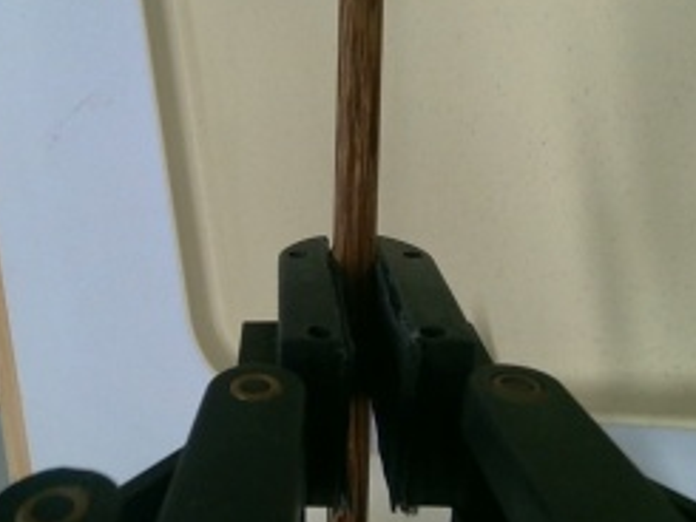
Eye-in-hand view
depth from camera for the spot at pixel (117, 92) approximately 0.289 m
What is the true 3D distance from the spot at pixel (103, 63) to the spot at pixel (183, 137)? approximately 0.079 m
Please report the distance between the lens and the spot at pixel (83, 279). approximately 0.326 m
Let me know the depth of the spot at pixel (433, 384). approximately 0.080 m
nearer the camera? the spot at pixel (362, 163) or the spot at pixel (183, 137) the spot at pixel (362, 163)
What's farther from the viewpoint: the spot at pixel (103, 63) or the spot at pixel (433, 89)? the spot at pixel (103, 63)
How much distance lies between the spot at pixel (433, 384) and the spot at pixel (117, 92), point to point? approximately 0.261 m
